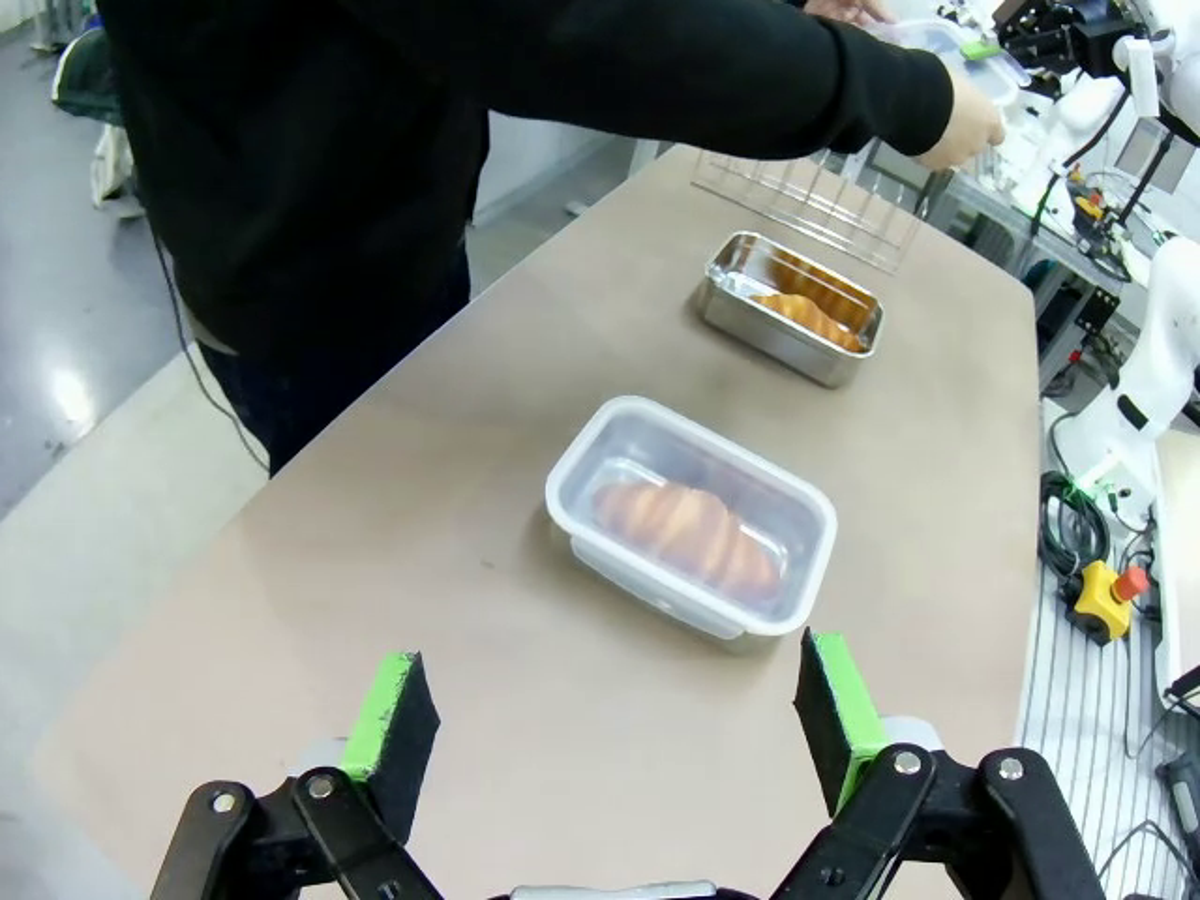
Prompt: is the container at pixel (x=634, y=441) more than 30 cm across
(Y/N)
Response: N.

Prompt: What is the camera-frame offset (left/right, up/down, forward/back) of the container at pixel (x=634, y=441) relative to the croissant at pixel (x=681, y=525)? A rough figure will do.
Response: 3 cm to the left, 6 cm up, 4 cm forward.

